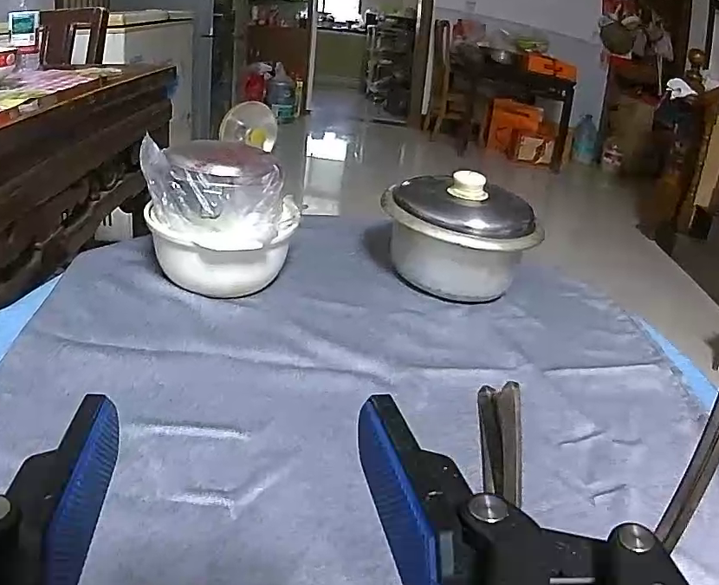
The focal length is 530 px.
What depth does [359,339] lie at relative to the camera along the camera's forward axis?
0.564 m

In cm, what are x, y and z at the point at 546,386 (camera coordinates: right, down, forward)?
(20.3, 9.8, 54.0)

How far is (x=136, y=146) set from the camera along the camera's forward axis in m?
0.845

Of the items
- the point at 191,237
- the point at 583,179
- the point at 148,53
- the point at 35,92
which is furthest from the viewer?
the point at 583,179

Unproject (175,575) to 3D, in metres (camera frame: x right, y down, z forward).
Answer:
(-0.108, 0.183, 0.292)

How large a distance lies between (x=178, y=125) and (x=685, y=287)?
2765 mm

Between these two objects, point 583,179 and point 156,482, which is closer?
point 156,482

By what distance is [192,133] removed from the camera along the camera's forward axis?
2.722 meters

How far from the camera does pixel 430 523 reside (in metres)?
0.081

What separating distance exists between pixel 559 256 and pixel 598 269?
0.217m

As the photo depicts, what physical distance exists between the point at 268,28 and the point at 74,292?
172.02 inches

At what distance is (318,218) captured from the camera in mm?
837

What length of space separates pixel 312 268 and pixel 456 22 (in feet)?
14.329

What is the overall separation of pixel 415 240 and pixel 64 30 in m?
1.225

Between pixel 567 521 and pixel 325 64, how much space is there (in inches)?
199.68

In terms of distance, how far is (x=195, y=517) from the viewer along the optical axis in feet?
1.098

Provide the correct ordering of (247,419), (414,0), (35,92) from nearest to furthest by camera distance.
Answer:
(247,419)
(35,92)
(414,0)

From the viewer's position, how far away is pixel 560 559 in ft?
0.247

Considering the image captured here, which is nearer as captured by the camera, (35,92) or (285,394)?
(285,394)

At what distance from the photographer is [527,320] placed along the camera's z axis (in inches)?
25.96

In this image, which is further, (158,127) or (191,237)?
(158,127)

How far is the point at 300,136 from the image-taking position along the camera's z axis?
3.795 meters

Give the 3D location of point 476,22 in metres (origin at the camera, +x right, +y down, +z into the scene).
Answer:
(1.151, -2.344, 4.247)
